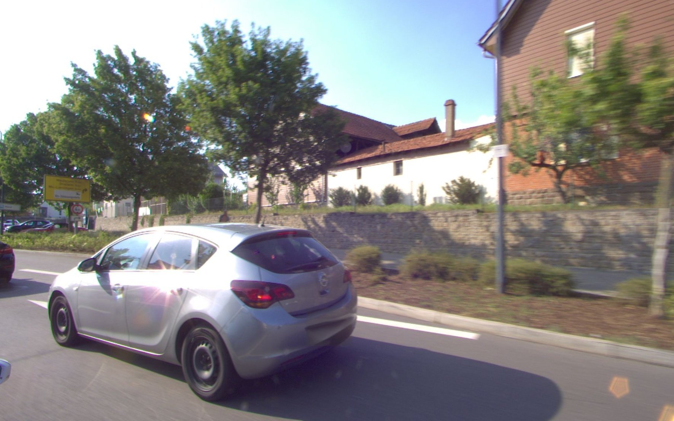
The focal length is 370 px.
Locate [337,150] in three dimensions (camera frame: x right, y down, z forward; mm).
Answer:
(17, -1799, 11678)

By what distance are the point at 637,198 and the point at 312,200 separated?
17552 mm

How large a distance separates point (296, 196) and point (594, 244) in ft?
57.8

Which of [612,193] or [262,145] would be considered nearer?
[262,145]

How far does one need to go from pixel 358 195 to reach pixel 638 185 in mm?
12243

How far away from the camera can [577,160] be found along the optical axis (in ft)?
37.1

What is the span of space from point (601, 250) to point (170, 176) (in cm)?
1642

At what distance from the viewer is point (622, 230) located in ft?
32.7

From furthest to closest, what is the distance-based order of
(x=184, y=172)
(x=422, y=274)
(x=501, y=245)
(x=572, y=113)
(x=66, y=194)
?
(x=66, y=194)
(x=184, y=172)
(x=501, y=245)
(x=422, y=274)
(x=572, y=113)

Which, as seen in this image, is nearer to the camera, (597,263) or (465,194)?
(597,263)

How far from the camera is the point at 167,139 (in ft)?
56.0

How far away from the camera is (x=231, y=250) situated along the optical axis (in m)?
3.22

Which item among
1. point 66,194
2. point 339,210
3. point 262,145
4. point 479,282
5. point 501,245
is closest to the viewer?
point 479,282

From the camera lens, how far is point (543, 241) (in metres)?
11.4

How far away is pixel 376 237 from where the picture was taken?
16395 mm

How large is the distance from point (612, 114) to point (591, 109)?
1.39 ft

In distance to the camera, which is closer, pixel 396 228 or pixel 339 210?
pixel 396 228

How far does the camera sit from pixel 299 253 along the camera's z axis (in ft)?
11.0

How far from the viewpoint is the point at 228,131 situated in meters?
10.3

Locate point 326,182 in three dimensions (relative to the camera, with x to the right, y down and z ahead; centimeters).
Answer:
(-67, -177, 2442)

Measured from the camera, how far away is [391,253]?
1543cm

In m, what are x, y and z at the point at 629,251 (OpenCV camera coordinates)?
(7.78, 1.05, 9.81)

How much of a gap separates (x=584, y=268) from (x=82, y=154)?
1900 centimetres
